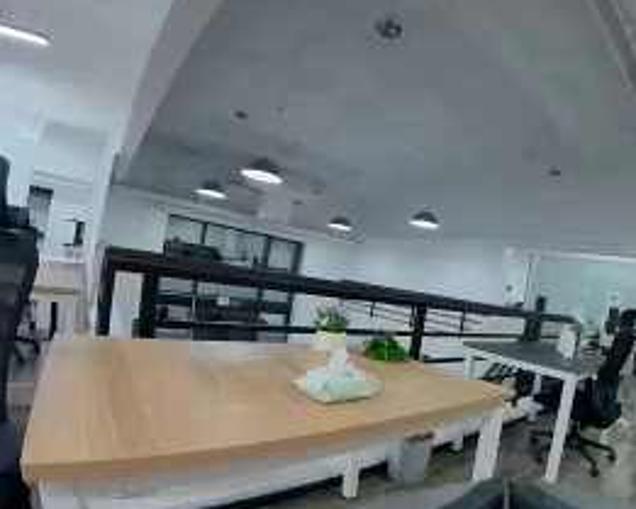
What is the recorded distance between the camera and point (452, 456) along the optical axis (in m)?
2.083

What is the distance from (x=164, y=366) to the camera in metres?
1.009

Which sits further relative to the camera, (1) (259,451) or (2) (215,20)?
(2) (215,20)

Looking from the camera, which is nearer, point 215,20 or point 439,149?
point 215,20

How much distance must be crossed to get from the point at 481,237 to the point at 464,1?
12.348 ft

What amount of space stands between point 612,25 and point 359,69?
2824 mm

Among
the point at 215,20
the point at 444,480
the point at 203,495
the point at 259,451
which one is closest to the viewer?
the point at 259,451

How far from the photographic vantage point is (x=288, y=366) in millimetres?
1164

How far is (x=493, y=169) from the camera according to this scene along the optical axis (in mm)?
5670

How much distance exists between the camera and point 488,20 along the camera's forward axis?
113.03 inches

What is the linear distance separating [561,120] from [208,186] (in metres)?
6.100

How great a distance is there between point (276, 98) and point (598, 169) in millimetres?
4879

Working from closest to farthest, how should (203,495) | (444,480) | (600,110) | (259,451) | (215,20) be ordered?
(259,451) < (203,495) < (444,480) < (600,110) < (215,20)

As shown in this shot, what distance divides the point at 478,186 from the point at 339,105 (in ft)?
8.439

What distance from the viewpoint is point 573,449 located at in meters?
2.044

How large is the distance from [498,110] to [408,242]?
9.384 feet

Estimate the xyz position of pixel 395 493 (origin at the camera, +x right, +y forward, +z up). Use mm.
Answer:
(304, 1677, -1223)

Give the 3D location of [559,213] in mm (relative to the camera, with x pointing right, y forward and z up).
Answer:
(3603, 4879, 759)

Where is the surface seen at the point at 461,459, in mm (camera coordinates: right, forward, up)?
(821, 2039, -1328)

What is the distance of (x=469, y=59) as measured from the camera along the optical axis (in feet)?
11.426

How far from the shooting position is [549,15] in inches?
97.51

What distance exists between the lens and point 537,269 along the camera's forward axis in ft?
16.973
